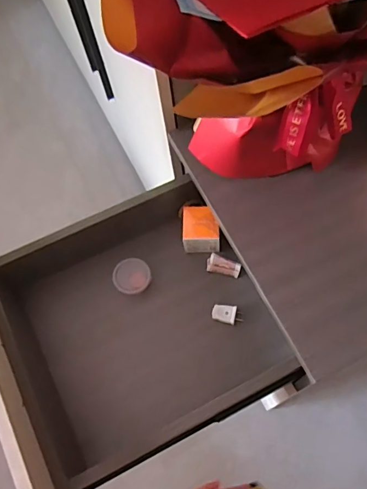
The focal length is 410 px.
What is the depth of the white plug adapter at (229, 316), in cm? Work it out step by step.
Endpoints: (211, 313), (241, 316)
Real size ≈ 5.3 cm
Apparent size = √((241 - 211)² + (316 - 313)²) = 30 px
Distance from the camera = focal length · real size / apparent size = 410 · 5.3 / 30 = 72.4 cm
